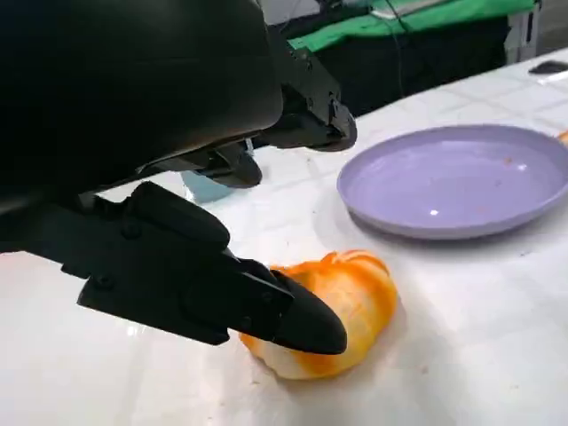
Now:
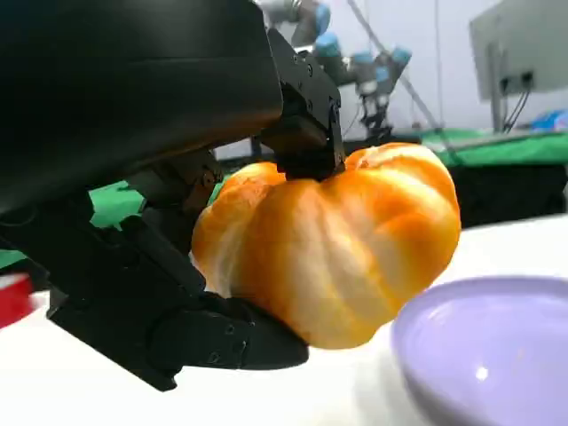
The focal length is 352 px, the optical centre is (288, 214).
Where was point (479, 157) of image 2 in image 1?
[426, 20]
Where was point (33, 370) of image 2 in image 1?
hidden
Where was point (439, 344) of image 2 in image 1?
[377, 188]
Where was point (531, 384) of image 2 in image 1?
[435, 201]
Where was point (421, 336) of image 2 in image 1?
[363, 185]
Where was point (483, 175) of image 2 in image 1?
[429, 38]
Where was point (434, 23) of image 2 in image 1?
out of view
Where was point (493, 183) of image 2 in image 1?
[440, 45]
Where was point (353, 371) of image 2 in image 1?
[314, 217]
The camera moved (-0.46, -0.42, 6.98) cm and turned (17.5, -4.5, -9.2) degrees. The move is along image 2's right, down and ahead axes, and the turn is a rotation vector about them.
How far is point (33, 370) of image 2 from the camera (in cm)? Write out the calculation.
Same point in image 1: hidden, so can't triangulate
Depth ≈ 31.9 cm
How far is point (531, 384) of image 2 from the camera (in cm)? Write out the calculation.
Same point in image 1: (435, 201)
Lens distortion: small
With the camera's turn undone = (435, 201) rotated by (-17.5, 4.5, 9.2) degrees = (468, 341)
Disparity in x = 468 - 531 = -63 px
Pixels from centre = 468 - 288 = 180 px
Depth = (focal length * move right - pixels from centre * move ahead) / disparity = (352 * (-0.46) - 180 * 6.98) / (-63) = (-161.92 - 1256.4) / (-63) = -1418.32 / (-63) = 22.5 cm
